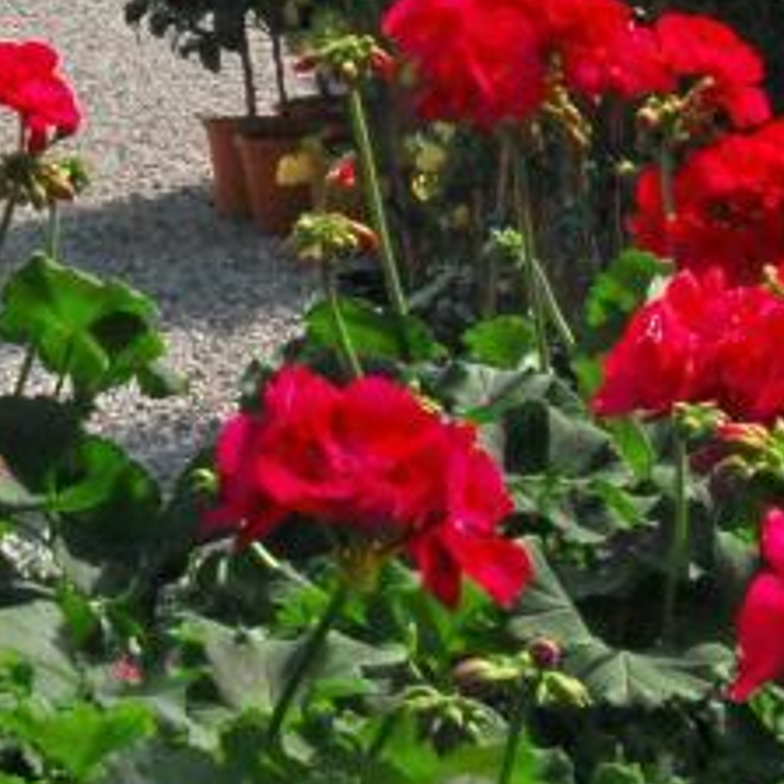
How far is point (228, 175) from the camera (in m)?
8.62
